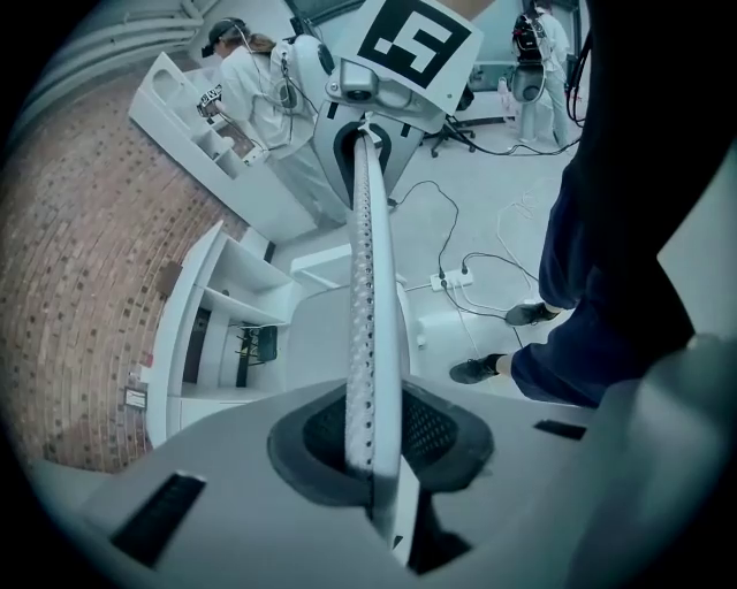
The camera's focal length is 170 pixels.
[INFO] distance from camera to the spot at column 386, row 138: 12.4 centimeters
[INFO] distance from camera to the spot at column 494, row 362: 56.1 centimeters
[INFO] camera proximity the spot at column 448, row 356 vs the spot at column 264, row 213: the spot at column 448, row 356
